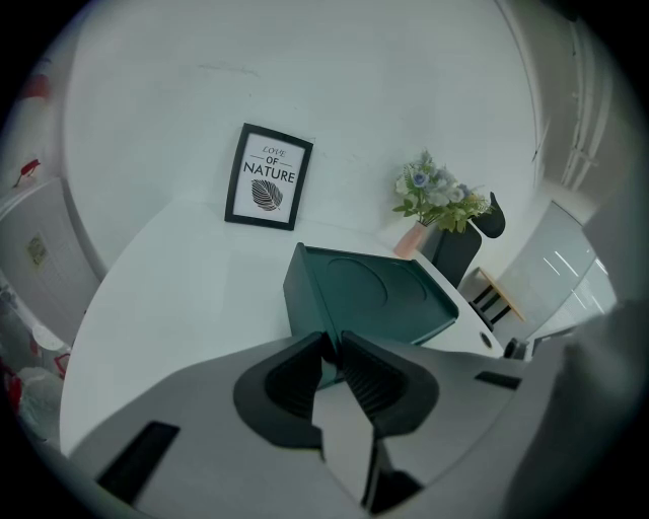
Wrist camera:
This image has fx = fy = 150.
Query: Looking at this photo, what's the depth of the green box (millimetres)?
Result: Roughly 173 millimeters
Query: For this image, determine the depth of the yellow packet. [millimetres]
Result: I can't see the yellow packet here.
